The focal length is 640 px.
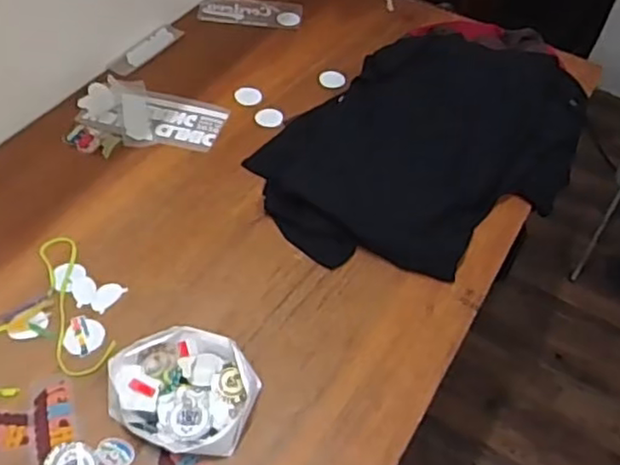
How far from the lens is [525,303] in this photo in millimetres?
1911

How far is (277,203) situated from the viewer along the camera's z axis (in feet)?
3.653

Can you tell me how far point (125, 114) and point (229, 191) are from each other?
1.000ft

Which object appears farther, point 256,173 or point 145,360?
point 256,173

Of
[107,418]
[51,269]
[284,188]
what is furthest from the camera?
[284,188]

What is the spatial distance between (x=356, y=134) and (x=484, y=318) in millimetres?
923

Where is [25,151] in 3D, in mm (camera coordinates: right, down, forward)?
(-532, -152, 1197)

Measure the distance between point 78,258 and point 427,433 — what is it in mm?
1058

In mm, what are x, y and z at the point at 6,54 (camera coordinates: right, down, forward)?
(-568, -334, 1195)

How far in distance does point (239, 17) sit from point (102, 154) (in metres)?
0.548

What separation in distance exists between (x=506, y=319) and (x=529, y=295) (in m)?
0.121

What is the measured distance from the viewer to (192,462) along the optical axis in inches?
33.11

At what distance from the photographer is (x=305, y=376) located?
36.78 inches

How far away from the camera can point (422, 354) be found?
0.959 metres

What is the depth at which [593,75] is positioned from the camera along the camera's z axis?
1.369m

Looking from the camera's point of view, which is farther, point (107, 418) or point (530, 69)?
point (530, 69)

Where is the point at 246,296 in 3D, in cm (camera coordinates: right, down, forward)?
(-10.1, 10.2, 101.3)

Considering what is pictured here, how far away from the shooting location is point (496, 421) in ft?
5.712

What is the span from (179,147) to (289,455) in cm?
63.5

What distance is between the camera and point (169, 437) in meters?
0.851

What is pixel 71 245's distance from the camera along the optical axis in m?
1.064

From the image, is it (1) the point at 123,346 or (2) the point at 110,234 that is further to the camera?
(2) the point at 110,234

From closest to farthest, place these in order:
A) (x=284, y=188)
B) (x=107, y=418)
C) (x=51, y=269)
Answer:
(x=107, y=418) → (x=51, y=269) → (x=284, y=188)
